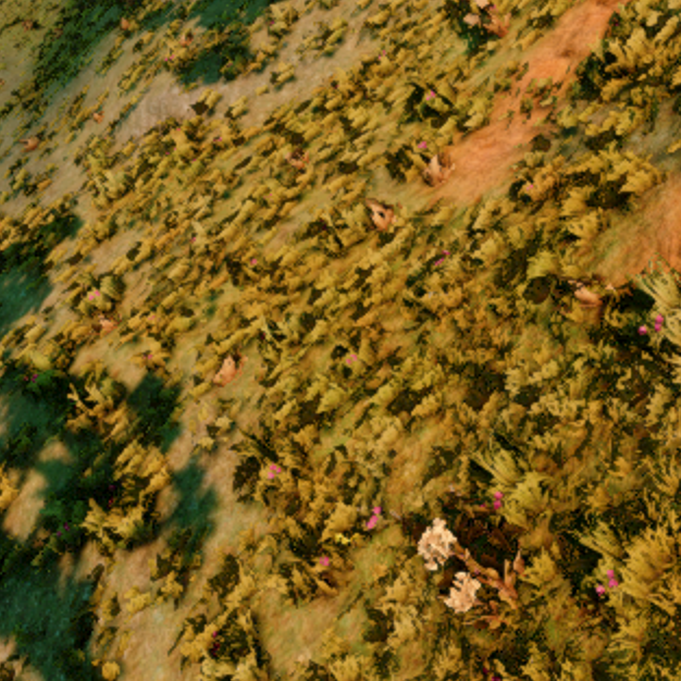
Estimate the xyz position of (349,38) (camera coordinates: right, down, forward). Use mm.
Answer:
(145, -5174, 11302)

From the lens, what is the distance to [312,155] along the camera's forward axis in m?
9.67

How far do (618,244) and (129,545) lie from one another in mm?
5139

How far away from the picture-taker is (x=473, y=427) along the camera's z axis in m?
5.19

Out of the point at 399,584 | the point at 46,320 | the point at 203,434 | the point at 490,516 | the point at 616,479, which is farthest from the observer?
the point at 46,320

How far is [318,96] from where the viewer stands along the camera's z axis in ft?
34.8

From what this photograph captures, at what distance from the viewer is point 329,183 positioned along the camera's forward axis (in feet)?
29.3

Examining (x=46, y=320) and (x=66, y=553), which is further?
(x=46, y=320)

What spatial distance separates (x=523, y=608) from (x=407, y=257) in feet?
12.4

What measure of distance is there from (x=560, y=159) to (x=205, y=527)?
4675mm

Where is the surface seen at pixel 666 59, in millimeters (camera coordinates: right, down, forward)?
(2953, -2552, 5983)

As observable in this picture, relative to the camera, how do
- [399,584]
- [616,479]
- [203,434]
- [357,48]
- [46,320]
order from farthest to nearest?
[357,48] → [46,320] → [203,434] → [399,584] → [616,479]

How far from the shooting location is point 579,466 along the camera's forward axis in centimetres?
443

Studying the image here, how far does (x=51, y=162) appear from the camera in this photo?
14585mm

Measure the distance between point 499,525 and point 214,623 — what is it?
249 cm

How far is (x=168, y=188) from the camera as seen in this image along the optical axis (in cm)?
1094

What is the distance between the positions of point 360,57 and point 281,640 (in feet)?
28.7

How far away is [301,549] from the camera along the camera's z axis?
5.62m

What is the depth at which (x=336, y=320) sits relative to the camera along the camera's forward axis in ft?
23.5

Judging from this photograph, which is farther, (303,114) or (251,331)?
(303,114)

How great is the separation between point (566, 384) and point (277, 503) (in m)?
2.71

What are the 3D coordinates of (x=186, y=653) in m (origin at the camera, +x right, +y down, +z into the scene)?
(-1.20, 2.39, 5.79)

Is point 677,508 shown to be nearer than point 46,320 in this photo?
Yes
